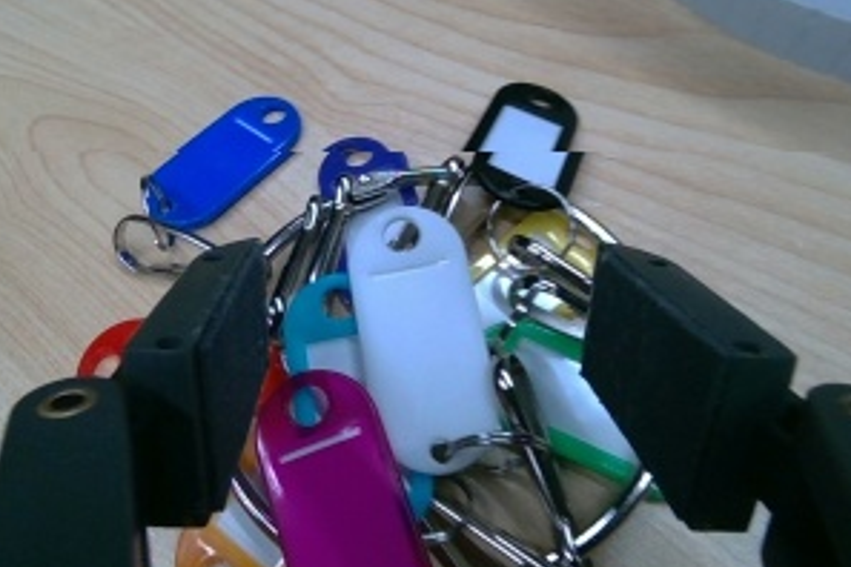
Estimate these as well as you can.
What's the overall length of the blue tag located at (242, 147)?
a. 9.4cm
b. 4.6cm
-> b
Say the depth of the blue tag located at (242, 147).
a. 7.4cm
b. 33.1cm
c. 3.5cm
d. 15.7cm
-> d
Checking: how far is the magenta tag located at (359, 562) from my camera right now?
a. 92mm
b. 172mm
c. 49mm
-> a
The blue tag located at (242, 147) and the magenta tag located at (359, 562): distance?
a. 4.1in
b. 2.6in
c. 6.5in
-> a
